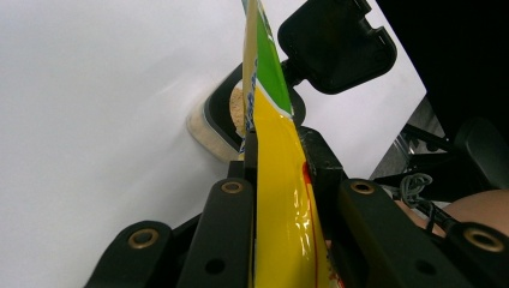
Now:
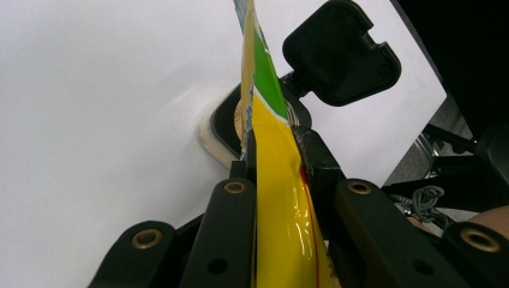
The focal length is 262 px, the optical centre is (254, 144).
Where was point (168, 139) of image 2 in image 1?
[157, 130]
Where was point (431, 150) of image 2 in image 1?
[407, 148]
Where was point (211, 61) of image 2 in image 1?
[201, 51]
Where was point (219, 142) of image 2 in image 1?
[211, 130]
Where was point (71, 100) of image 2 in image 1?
[52, 86]
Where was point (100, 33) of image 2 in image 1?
[83, 16]
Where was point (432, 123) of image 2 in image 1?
[409, 121]
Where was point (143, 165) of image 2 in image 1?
[131, 156]
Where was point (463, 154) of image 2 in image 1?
[437, 151]
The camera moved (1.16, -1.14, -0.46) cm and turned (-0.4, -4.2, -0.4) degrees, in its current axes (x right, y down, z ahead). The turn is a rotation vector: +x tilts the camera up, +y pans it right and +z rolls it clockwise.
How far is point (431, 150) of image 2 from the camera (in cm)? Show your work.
Same point in image 1: (407, 148)
Lens distortion: small
With the camera's turn undone = (407, 148) rotated by (0.4, 4.2, 0.4) degrees = (434, 148)
Parallax in x = 434 - 431 = 3 px, too small to triangulate
Depth by eye: about 135.6 cm
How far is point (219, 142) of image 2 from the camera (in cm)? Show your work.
Same point in image 1: (211, 130)
Lens distortion: small
With the camera's turn undone = (211, 130) rotated by (0.4, 4.2, 0.4) degrees = (231, 128)
Parallax in y = 128 - 142 = -14 px
Pixels from centre = 128 - 144 = -16 px
Depth = (focal length * move down - pixels from centre * move ahead) / parallax = (262 * (-1.14) - (-16) * (-0.46)) / (-14) = (-298.68 - 7.36) / (-14) = -306.04 / (-14) = 21.9 cm
